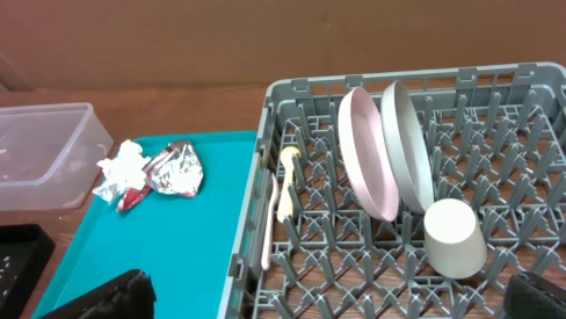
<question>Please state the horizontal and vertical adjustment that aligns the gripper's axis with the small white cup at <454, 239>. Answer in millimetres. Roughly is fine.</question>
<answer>137 mm to the right, 188 mm down</answer>
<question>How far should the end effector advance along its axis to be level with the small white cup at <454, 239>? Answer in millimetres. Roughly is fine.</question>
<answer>about 266 mm</answer>
